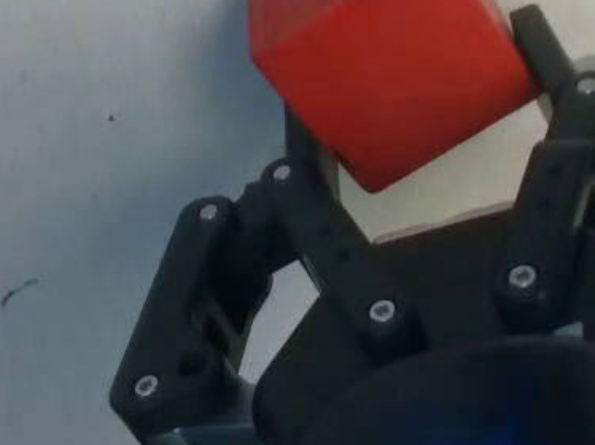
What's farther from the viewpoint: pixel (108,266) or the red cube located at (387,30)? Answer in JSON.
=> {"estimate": "pixel (108,266)"}
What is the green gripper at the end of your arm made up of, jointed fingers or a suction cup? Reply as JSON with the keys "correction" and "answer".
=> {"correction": "The gripper is black, not green.", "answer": "jointed fingers"}
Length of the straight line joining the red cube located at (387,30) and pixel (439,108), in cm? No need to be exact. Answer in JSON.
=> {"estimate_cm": 2}
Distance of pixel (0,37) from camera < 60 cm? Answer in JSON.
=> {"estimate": true}
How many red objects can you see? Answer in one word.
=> One
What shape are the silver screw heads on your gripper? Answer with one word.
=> Round
